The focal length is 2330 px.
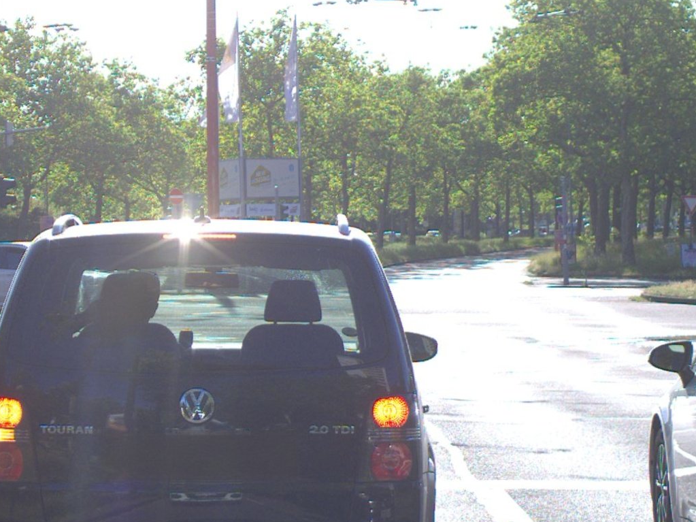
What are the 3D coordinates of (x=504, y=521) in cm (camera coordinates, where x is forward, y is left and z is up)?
(1311, -88, -145)

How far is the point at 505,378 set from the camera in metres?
28.8

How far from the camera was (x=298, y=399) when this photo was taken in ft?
26.3

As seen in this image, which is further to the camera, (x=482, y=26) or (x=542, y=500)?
(x=482, y=26)

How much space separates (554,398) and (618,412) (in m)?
2.47

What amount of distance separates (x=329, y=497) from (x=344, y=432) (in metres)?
0.26

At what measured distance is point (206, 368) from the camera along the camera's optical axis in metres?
9.95

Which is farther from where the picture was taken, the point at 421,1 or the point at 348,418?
the point at 421,1

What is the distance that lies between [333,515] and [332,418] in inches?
13.1

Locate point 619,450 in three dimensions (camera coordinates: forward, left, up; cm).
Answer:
(1794, -208, -144)

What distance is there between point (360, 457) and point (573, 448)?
402 inches

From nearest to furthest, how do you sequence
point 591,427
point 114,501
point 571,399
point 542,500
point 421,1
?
point 114,501 → point 542,500 → point 591,427 → point 571,399 → point 421,1

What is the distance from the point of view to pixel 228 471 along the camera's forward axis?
26.4ft

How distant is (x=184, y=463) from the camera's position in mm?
8049

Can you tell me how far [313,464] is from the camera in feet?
26.2

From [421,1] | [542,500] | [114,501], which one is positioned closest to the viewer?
[114,501]

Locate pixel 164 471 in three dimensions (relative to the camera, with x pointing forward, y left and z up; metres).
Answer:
(8.05, 0.63, -0.72)

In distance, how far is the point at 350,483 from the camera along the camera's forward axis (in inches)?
315

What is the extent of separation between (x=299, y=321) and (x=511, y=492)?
6.81 metres

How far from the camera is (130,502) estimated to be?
26.2 ft

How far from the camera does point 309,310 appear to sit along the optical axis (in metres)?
8.88

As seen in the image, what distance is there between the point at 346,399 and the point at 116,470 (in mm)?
835
